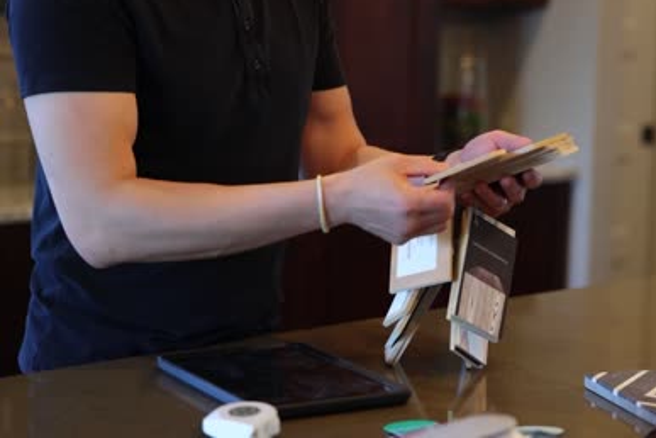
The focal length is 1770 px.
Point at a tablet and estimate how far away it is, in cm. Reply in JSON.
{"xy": [283, 379], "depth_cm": 168.0}
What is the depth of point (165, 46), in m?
1.769
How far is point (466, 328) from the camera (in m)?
1.764
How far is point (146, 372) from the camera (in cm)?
172.3
